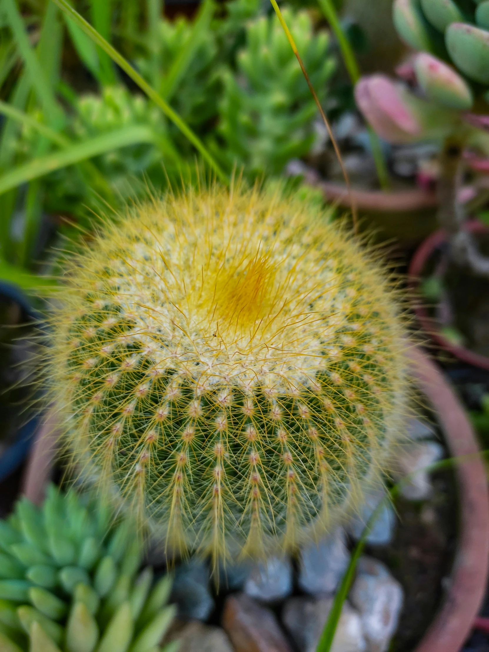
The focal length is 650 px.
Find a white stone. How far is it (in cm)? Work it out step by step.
Pixel: (323, 564)
Edges: (307, 593), (343, 529)
Size in pixels = sqrt((343 - 307)^2 + (593 - 529)^2) = 73 px
Real size ≈ 2.7 cm
Depth = focal length * real size / size in pixels = 650 * 2.7 / 73 = 24.0 cm
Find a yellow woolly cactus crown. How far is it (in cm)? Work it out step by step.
Pixel: (229, 369)
Edges: (141, 205), (318, 534)
Size in pixels = sqrt((318 - 141)^2 + (534 - 205)^2) = 374 px
Real size ≈ 10.8 cm
Depth = focal length * real size / size in pixels = 650 * 10.8 / 374 = 18.8 cm
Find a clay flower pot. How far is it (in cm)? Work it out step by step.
Pixel: (390, 210)
Edges: (317, 186), (435, 223)
Size in pixels = sqrt((435 - 317)^2 + (223 - 186)^2) = 124 px
Real size ≈ 6.2 cm
Depth = focal length * real size / size in pixels = 650 * 6.2 / 124 = 32.5 cm
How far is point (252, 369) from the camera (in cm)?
17.7
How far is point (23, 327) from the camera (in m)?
0.299
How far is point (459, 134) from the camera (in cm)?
26.3
